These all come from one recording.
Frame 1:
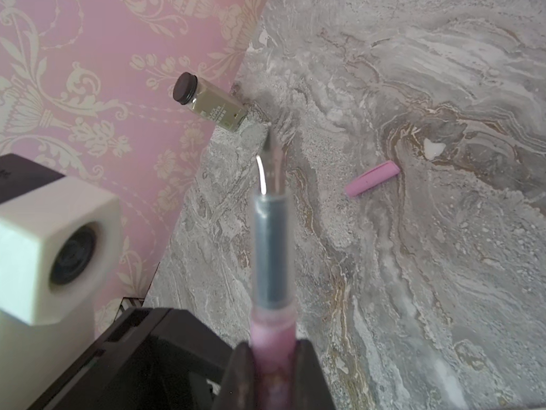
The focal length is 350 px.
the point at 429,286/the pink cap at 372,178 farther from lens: the pink cap at 372,178
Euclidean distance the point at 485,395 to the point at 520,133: 0.185 metres
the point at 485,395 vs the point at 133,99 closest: the point at 485,395
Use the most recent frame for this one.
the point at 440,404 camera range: 0.285 metres
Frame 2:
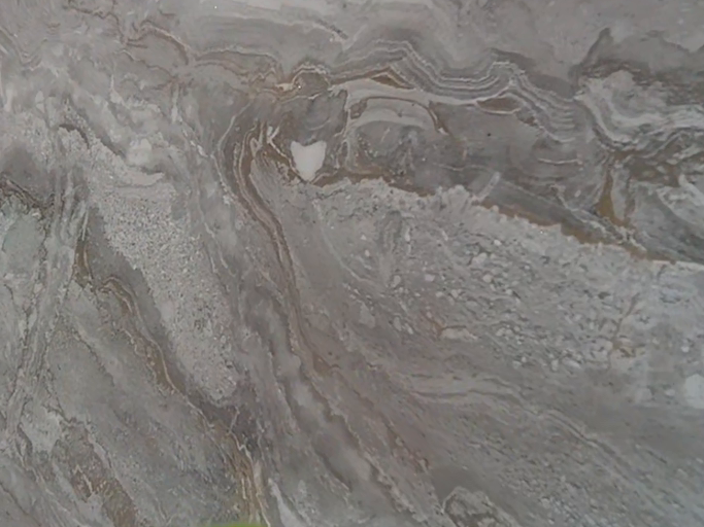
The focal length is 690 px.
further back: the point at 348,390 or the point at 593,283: the point at 348,390
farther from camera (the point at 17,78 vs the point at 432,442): the point at 17,78
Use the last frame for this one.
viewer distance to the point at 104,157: 0.423 metres
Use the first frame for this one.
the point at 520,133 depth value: 0.279 metres
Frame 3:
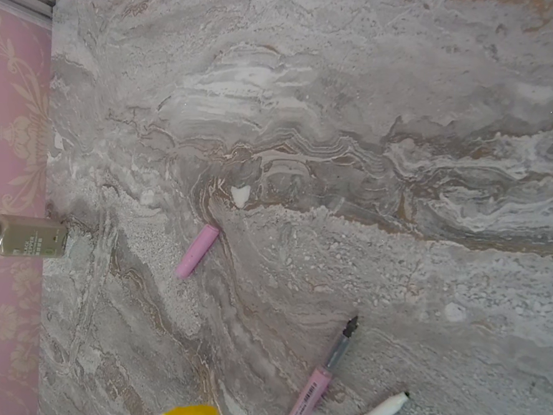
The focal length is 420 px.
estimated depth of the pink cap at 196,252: 0.369 metres
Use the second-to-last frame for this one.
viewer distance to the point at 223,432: 0.365 metres
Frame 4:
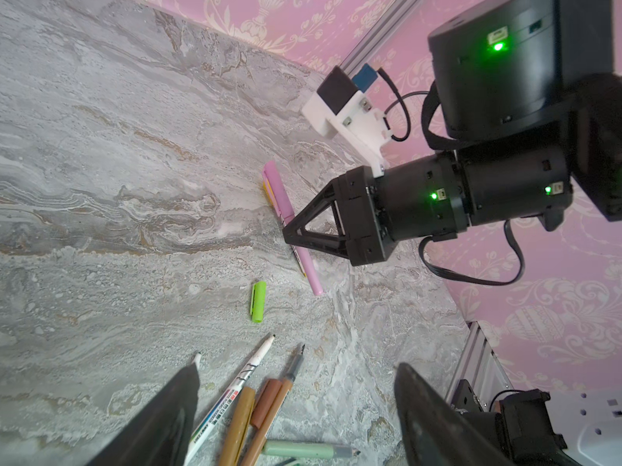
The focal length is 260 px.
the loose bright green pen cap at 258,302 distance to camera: 0.284 metres
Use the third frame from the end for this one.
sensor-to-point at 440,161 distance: 0.293 metres
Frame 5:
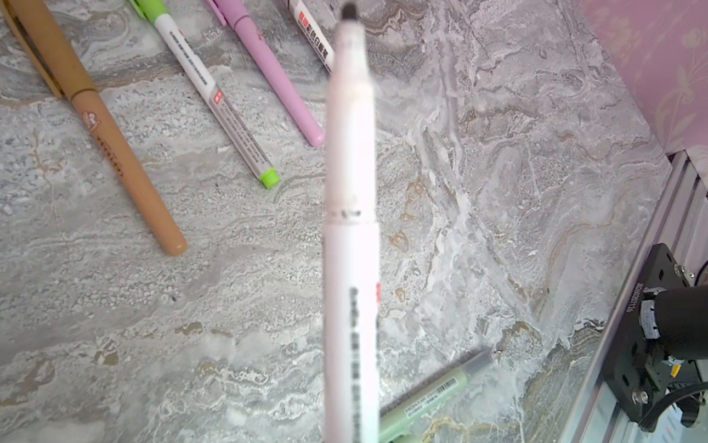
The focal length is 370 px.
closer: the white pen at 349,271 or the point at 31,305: the white pen at 349,271
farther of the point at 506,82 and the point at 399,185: the point at 506,82
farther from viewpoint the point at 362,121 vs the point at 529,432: the point at 529,432
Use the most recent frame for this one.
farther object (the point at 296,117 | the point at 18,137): the point at 296,117
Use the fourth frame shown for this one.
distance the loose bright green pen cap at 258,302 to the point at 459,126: 0.232 metres
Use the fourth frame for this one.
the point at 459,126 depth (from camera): 0.161 metres
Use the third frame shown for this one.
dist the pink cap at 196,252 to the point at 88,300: 0.207 metres
